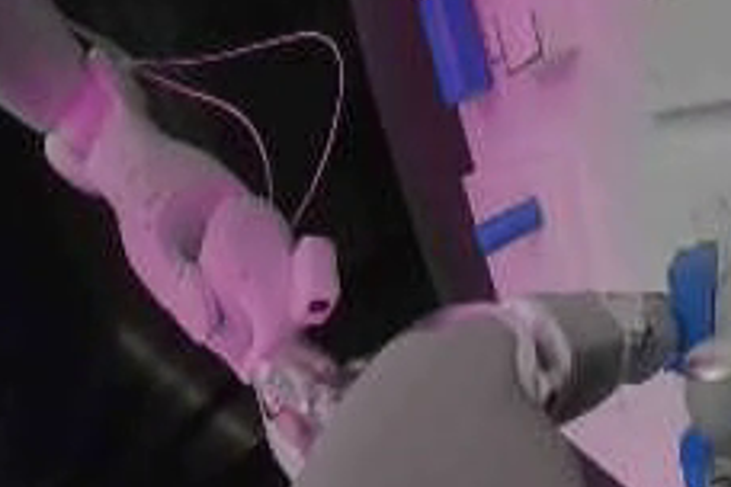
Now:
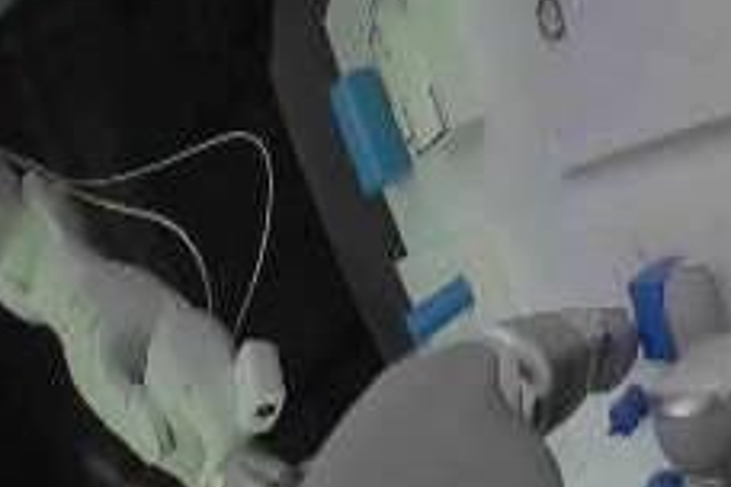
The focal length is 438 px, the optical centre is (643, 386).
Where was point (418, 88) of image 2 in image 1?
[515, 10]
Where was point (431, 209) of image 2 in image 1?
[510, 130]
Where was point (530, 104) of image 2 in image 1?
[631, 43]
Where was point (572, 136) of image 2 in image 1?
[671, 80]
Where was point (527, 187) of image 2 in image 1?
[616, 122]
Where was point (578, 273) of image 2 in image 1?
[656, 212]
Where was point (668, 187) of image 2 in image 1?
out of view
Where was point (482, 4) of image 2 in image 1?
out of view
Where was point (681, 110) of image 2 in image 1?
out of view
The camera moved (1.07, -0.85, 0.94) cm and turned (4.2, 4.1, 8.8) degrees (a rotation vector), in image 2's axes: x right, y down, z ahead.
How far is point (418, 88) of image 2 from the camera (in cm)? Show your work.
Same point in image 1: (515, 10)
Lens distortion: too large to triangulate
Estimated depth: about 16.2 cm
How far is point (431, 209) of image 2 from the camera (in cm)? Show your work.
Same point in image 1: (510, 130)
Lens distortion: too large to triangulate
Estimated depth: about 23.9 cm
